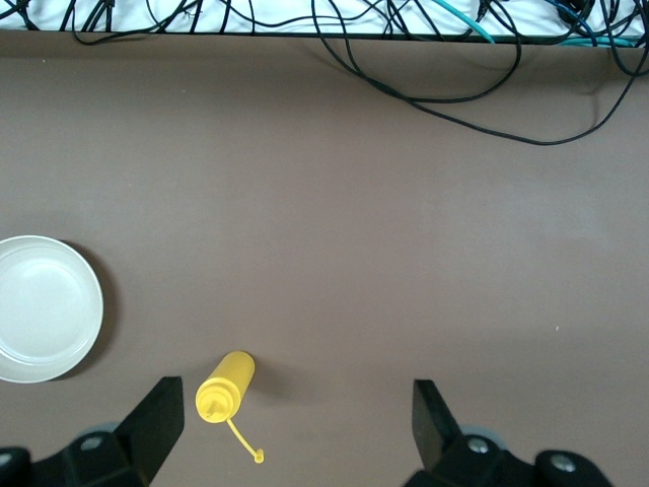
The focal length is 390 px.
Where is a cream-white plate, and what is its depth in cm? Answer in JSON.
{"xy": [51, 289], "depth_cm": 54.6}
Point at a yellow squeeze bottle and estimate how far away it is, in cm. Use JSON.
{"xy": [219, 396], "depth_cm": 41.0}
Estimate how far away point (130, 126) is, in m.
0.563
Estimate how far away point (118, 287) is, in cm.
55.5
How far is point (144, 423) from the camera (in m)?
0.118
